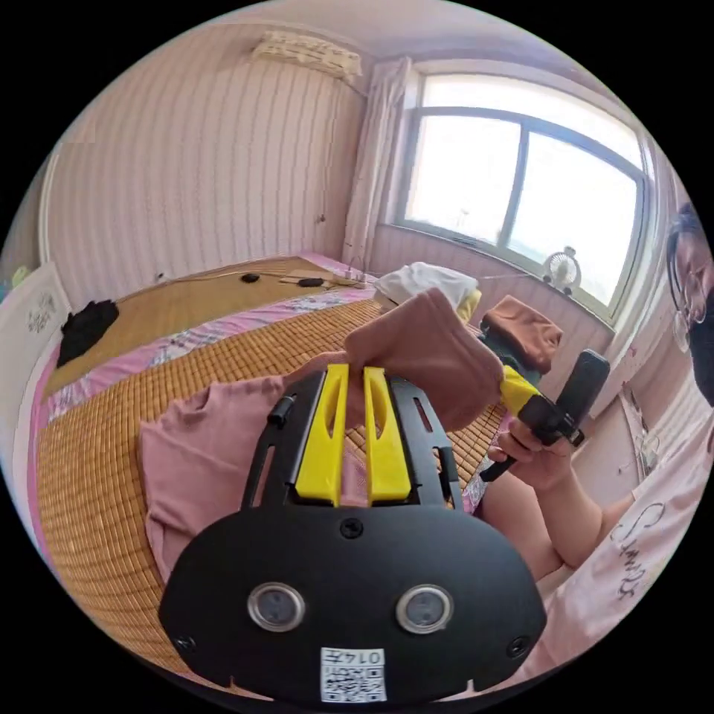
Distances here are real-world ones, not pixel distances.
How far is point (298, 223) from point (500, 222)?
1781mm

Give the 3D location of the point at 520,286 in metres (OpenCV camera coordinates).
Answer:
(1.236, -0.602, 1.257)

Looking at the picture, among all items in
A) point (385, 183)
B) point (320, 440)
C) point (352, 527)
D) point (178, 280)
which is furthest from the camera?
point (385, 183)

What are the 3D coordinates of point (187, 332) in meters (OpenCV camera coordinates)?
(-0.714, -0.138, 0.690)

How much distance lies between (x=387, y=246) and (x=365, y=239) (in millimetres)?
241

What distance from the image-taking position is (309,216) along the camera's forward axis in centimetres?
163.5

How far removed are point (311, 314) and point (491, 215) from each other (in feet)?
5.775

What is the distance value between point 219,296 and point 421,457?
1.265 metres

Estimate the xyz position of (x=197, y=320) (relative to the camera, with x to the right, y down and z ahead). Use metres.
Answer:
(-0.728, -0.204, 0.766)

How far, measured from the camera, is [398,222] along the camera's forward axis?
183.5 cm

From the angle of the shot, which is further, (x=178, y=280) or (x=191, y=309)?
(x=178, y=280)

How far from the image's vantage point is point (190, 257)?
114.7 centimetres

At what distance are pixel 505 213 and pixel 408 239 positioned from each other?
922 millimetres

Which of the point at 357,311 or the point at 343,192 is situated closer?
the point at 357,311

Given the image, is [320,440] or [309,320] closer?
[320,440]

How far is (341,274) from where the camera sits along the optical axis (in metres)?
1.429

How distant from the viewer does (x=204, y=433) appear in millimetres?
396

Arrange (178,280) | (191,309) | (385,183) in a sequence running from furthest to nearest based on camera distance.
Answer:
(385,183) > (178,280) > (191,309)

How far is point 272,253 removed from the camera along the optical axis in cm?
163.5

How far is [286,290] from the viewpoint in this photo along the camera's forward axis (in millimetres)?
1104

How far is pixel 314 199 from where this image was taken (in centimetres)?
155.1

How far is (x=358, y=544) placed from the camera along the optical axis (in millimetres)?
42

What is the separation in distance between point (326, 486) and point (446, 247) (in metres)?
1.998
